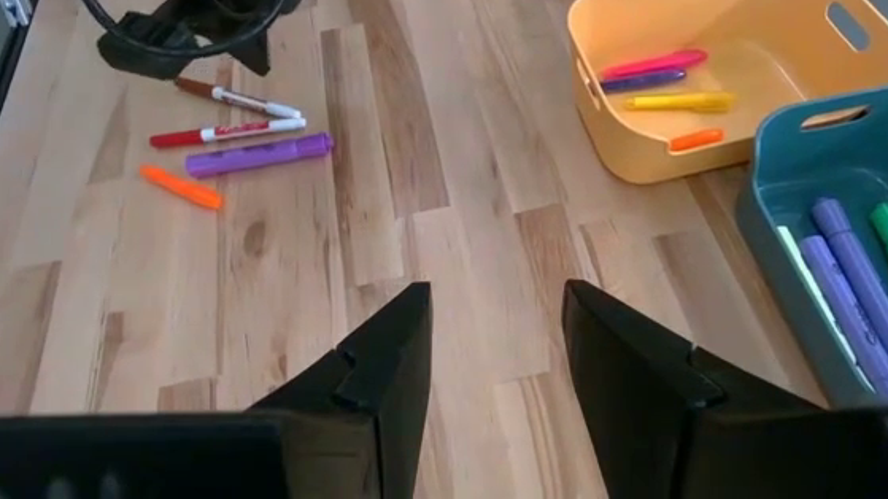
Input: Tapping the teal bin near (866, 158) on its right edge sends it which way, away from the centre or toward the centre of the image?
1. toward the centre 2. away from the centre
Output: 1
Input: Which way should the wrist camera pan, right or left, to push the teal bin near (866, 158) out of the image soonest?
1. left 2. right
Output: 1
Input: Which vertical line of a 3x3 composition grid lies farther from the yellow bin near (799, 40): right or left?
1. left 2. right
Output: 1
